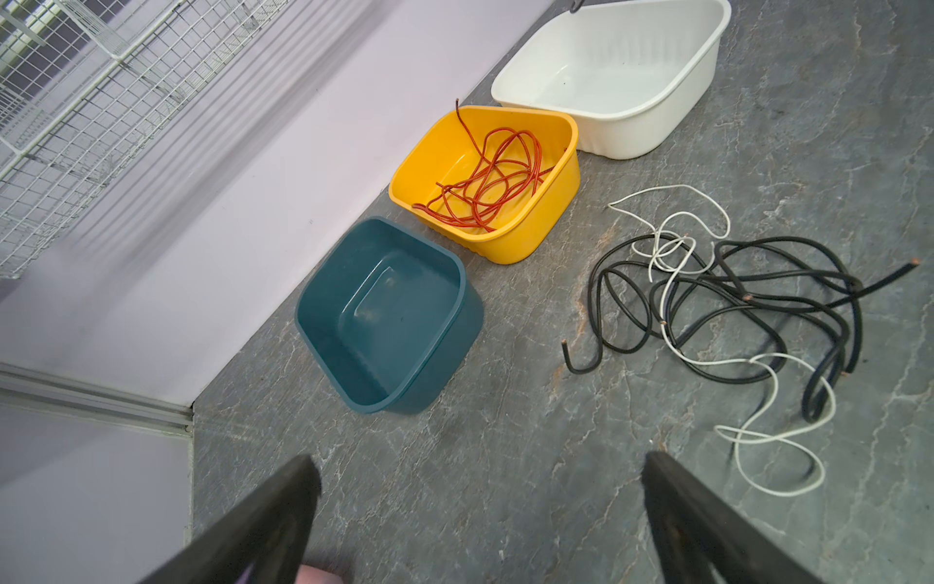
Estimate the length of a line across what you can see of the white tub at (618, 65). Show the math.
True size ≈ 25.2 cm
Edges: (495, 79), (711, 79)
Size in the image = 711 - 495 = 216 px
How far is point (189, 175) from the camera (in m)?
0.473
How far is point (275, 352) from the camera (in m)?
0.520
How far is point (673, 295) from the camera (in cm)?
27.0
